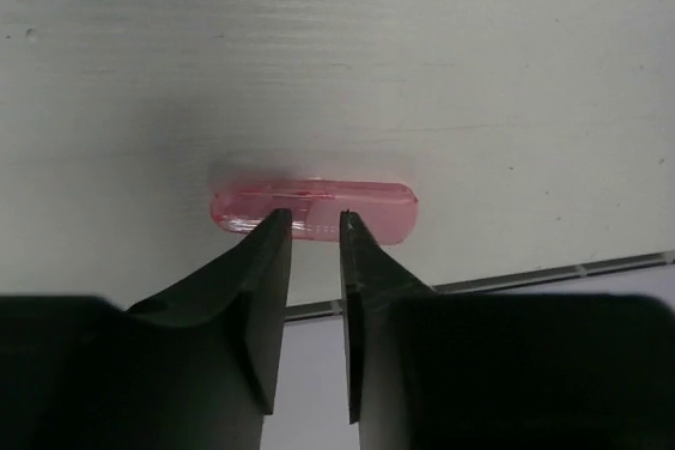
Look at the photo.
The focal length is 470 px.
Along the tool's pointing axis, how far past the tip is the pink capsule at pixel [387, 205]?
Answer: 0.031 m more.
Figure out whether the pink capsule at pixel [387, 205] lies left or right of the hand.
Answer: Right, as far as I can tell.
